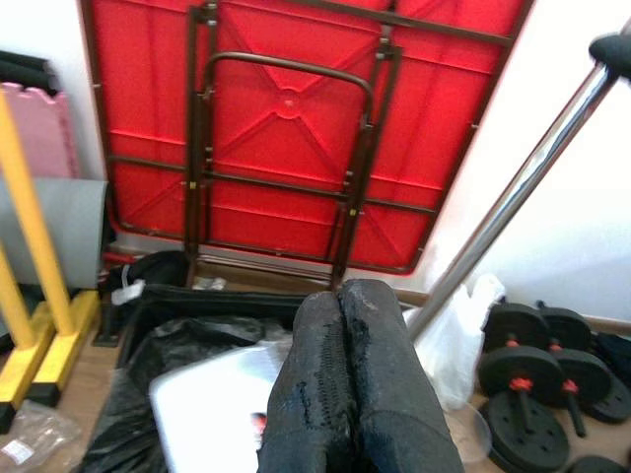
<question>What is the distance between the camera and point column 144, row 79, in millimeters?</question>
<answer>About 853 millimetres.</answer>
<question>Which one's further back, point column 268, row 63 or point column 225, row 139?</question>
<answer>Point column 225, row 139.</answer>
<question>What's the camera's distance to point column 450, row 172, in millimeters?</question>
<answer>About 971 millimetres.</answer>
